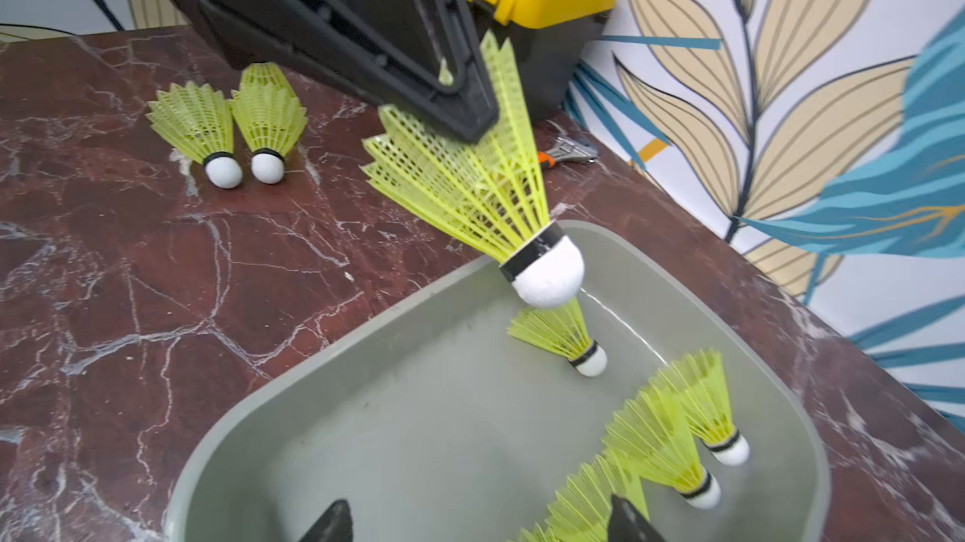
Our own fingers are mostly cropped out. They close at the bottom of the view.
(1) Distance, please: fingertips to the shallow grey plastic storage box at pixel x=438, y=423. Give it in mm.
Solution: approx. 178 millimeters
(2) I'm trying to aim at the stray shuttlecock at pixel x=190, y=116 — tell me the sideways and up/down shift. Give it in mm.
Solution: left 251 millimeters, up 80 millimeters
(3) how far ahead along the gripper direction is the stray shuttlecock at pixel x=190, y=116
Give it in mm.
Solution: approx. 290 millimeters
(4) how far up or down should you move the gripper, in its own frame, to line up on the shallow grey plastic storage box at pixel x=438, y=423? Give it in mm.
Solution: down 103 millimeters
